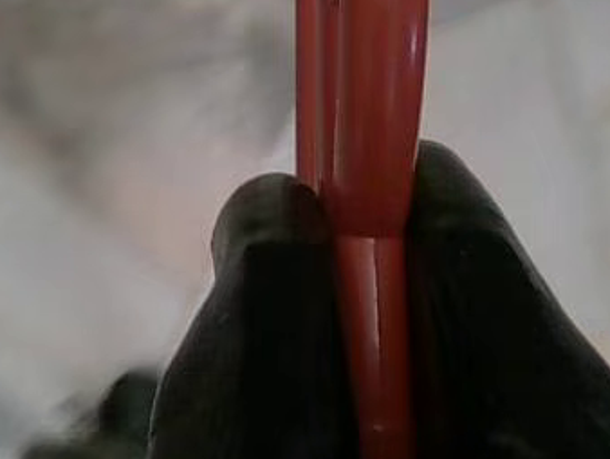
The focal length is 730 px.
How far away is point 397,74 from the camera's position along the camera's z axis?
7.1 centimetres

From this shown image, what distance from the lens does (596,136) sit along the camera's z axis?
30.44 inches

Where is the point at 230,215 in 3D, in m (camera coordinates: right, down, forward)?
(-0.008, -0.001, 0.081)

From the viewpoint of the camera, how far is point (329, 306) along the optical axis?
0.218 feet

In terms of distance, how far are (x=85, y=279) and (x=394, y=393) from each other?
23.80 inches

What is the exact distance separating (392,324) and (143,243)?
0.59m

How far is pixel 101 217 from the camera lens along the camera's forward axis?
2.111ft

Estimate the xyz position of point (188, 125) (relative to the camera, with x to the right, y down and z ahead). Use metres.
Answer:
(-0.107, -0.095, 0.662)

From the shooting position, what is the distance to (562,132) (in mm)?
759

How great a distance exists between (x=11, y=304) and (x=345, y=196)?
0.62 meters

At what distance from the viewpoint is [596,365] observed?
63 millimetres

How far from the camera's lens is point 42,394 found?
2.045 ft

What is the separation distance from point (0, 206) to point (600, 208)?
22.69 inches

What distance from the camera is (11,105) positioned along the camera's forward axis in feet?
2.12

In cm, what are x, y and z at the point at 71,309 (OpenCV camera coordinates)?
(-20.7, 7.1, 63.3)

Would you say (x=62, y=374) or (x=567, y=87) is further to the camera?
(x=567, y=87)

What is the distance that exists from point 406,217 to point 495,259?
11mm

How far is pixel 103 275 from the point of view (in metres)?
0.64

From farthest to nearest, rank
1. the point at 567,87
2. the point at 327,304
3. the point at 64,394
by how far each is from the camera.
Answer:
1. the point at 567,87
2. the point at 64,394
3. the point at 327,304

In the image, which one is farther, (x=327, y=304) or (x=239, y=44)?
(x=239, y=44)

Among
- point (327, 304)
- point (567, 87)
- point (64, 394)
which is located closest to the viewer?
point (327, 304)

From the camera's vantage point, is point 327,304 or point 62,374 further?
point 62,374
